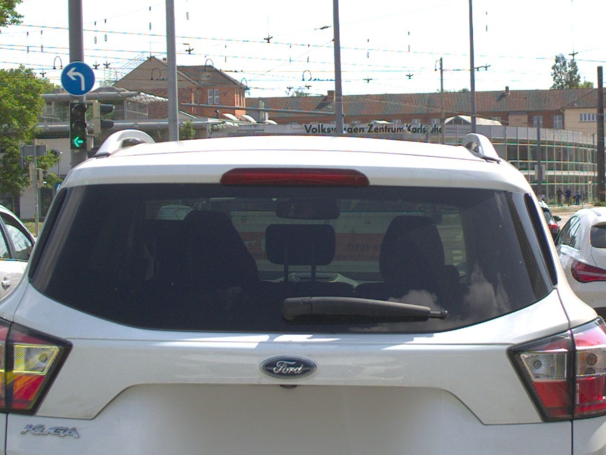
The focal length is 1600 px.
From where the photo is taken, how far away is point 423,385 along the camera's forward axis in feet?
11.7

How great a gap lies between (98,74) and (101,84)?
0.17m

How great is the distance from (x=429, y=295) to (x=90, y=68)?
972 inches

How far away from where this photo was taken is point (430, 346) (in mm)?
3626

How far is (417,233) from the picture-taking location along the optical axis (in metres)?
3.71

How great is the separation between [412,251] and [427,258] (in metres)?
0.05

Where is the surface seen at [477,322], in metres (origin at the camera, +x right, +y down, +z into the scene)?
(0.40, 0.22, 3.64)

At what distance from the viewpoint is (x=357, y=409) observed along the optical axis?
11.7 ft

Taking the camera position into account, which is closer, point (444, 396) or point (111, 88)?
point (444, 396)

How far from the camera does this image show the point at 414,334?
12.0 ft

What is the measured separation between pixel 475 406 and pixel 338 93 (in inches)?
2720

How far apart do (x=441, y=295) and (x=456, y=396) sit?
0.23 meters

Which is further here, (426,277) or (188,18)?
(188,18)

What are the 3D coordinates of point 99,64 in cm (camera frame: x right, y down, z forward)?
(-354, -282, 2786)

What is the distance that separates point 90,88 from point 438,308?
24.7 metres

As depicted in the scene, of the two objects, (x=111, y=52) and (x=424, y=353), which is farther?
(x=111, y=52)

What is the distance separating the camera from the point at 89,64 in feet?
91.3

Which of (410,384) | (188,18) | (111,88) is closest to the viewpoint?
(410,384)

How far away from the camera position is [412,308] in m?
3.61

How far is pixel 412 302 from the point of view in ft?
12.0

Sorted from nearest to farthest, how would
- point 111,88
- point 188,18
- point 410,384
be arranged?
point 410,384 → point 111,88 → point 188,18

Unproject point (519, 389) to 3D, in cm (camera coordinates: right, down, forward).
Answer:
(49, 37, 361)

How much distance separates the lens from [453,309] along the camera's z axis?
3.66m
